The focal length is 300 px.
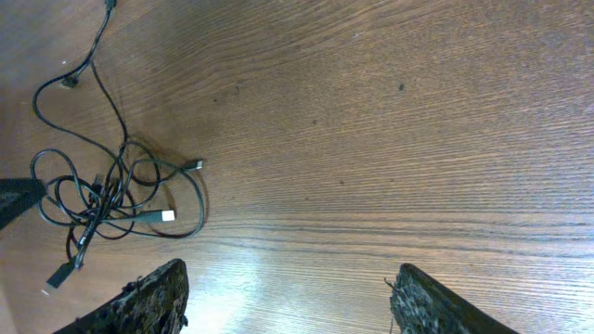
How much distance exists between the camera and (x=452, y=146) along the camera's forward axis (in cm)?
20.5

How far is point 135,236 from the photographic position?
409mm

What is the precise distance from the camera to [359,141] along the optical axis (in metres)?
0.236

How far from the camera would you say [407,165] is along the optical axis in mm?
221

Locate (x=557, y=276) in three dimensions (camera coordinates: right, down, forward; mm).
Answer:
(166, 70, 188)

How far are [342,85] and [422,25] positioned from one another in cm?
6.8

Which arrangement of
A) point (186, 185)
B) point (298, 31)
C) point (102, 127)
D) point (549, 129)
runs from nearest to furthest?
point (549, 129), point (298, 31), point (186, 185), point (102, 127)

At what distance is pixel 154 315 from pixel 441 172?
197 millimetres

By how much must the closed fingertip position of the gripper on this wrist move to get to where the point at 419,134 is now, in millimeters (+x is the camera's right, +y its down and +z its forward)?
(89, -58, 119)

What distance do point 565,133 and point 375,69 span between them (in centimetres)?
12.1

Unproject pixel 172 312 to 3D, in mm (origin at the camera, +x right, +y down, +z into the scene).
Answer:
(-34, 41, 83)

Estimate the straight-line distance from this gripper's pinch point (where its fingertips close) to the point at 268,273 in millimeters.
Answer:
223

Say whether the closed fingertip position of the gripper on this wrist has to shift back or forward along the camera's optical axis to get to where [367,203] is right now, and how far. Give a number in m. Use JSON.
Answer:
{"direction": "forward", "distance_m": 0.147}

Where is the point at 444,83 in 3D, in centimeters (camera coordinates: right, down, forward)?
(10.0, -5.6, 20.1)

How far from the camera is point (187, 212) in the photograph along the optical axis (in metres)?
0.348

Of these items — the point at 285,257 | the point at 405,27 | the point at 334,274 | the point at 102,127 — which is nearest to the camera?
the point at 405,27

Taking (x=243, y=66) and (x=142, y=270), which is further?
(x=142, y=270)

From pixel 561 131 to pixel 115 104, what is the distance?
44.2 centimetres

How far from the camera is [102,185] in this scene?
0.418 metres

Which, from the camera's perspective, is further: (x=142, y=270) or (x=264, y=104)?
(x=142, y=270)

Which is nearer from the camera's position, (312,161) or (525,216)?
(525,216)

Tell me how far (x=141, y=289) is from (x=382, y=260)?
208mm

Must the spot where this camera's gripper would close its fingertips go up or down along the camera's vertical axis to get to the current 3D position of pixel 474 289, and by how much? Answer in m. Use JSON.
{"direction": "down", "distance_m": 0.053}

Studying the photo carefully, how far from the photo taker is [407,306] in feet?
0.280

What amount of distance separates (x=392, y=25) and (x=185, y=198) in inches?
10.76

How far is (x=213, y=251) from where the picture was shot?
339mm

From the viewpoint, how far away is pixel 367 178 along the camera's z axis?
238 millimetres
